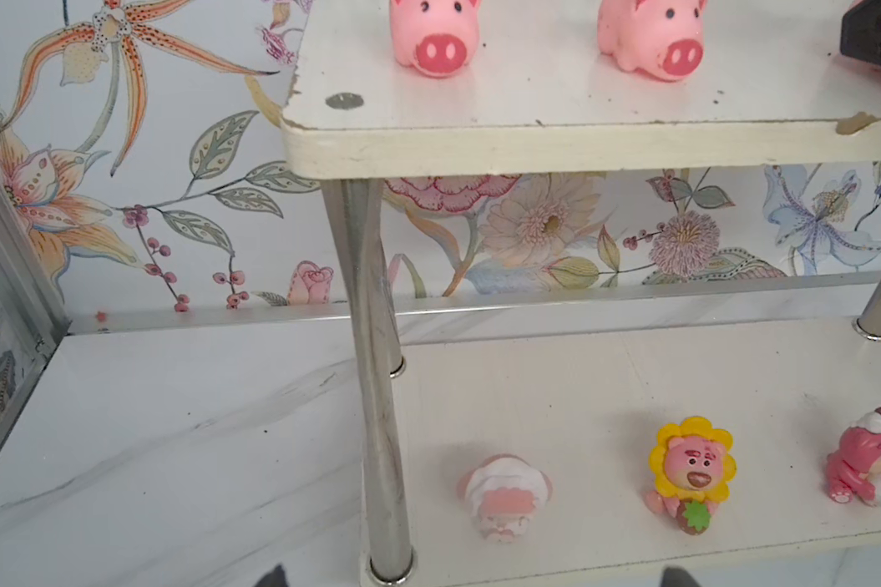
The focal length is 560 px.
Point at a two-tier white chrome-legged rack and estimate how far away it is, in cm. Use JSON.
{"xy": [564, 399], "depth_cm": 45.9}
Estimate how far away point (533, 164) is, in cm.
17.9
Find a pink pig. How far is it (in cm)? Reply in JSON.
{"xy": [431, 2], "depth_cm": 18.6}
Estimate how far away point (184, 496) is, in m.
0.452
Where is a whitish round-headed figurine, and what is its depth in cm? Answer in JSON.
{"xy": [503, 490], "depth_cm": 33.8}
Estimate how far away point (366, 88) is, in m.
0.187
